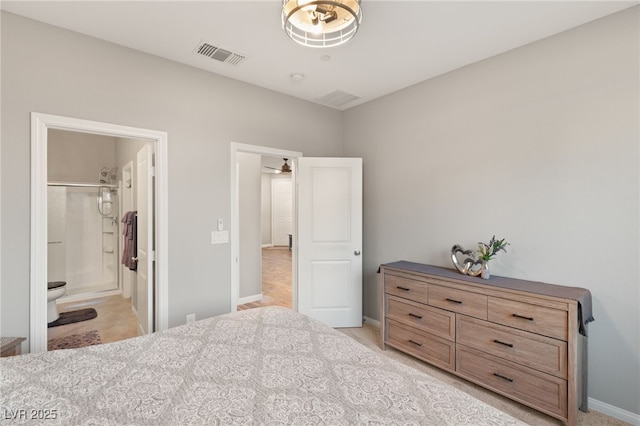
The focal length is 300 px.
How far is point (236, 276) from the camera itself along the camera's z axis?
3.03 metres

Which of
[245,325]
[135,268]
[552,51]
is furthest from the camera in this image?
[135,268]

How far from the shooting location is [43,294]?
6.78 ft

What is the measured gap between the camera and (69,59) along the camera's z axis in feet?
7.18

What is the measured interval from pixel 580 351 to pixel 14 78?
4.20 m

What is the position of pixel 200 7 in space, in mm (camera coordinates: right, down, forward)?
(-790, -1358, 1964)

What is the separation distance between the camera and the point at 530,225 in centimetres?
238

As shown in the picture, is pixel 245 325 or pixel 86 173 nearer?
pixel 245 325

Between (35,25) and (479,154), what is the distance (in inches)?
140

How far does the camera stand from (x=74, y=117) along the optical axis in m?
2.19

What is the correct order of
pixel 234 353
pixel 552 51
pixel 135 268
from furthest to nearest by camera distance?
pixel 135 268, pixel 552 51, pixel 234 353

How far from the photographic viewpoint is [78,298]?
451 centimetres

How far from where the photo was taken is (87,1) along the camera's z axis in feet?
6.26

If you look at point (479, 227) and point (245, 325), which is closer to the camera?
point (245, 325)

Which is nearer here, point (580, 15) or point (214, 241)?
point (580, 15)

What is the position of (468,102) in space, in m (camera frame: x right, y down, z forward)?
(1.38, -1.03, 2.76)

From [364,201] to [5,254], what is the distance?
10.6 feet

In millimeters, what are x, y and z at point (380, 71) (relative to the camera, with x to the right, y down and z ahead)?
(584, -1366, 2869)

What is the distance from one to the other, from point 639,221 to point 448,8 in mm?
1862

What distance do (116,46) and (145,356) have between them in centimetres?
237

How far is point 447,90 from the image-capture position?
2914 millimetres

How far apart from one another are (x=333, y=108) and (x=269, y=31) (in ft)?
5.92

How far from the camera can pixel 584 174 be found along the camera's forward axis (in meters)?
2.13
